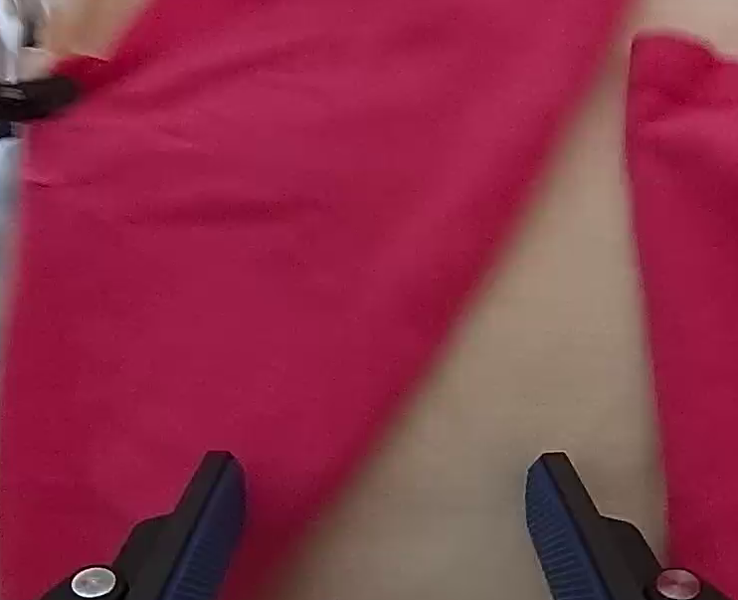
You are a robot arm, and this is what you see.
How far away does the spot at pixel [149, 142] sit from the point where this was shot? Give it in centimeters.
19.6 cm
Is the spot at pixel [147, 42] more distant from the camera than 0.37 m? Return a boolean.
false
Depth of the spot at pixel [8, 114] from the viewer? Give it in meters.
0.198 m
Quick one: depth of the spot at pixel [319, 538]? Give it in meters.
0.136 m
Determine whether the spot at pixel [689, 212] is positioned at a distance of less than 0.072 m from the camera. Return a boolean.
false
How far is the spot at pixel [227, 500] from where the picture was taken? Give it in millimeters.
110 mm
